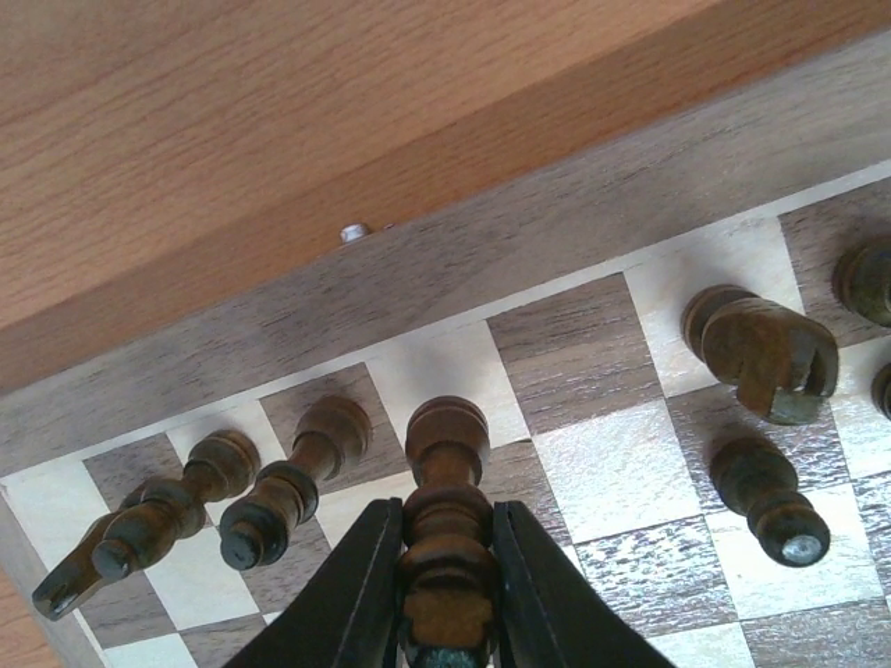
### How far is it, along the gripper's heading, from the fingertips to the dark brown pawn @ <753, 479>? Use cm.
1.5 cm in the pointing direction.

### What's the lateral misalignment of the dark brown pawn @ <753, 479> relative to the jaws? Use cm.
Maybe 6.1 cm right.

